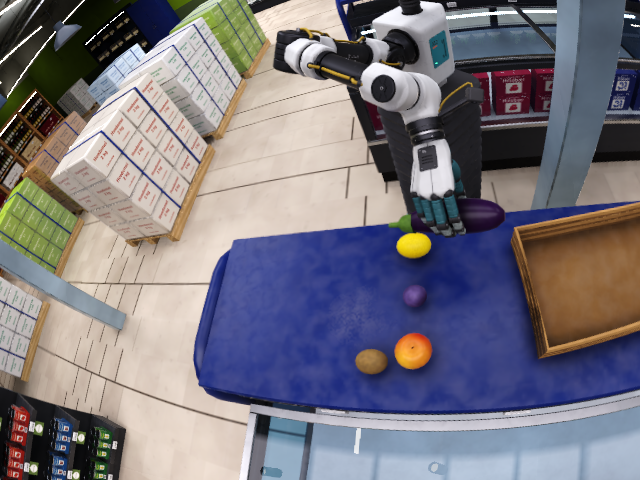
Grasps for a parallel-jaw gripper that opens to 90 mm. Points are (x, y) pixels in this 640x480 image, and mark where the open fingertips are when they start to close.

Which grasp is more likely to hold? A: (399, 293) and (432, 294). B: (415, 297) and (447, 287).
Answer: A

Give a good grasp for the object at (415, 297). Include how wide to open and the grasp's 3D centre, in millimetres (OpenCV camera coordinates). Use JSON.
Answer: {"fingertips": [[399, 303], [431, 293]], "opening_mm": 72, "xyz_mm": [203, 124, 662]}

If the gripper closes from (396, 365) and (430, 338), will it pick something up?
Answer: Yes

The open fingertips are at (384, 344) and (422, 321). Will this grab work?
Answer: No

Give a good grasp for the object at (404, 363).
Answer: [[393, 362], [434, 341]]

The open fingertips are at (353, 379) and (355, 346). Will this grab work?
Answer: No

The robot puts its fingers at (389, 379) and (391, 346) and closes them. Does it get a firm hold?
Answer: No

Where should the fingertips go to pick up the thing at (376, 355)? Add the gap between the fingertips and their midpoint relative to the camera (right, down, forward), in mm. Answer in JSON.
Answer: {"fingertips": [[371, 379], [373, 346]], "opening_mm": 70, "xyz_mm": [107, 250, 624]}

